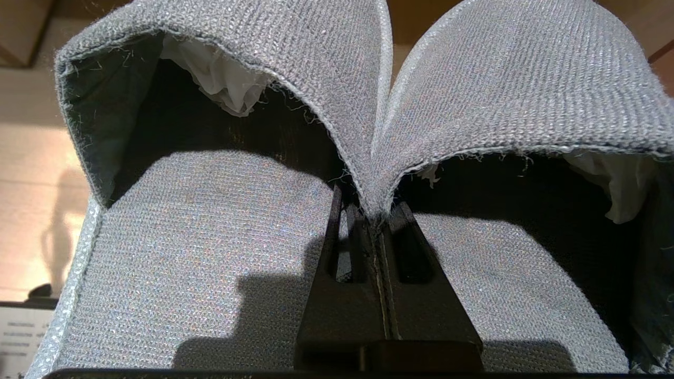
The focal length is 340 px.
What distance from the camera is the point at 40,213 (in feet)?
2.112

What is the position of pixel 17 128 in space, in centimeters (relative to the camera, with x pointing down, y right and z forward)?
(-12.9, -65.4, 68.6)

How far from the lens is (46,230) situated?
2.087 feet

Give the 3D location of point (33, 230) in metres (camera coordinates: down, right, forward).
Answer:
(0.073, -0.576, 0.636)

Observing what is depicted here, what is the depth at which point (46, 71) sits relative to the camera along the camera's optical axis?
718mm

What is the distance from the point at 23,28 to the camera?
0.689 meters

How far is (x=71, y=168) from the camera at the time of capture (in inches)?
26.21

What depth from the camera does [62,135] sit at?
683 millimetres

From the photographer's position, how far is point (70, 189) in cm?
65.6

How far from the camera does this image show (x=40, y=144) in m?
0.678

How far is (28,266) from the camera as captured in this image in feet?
2.035
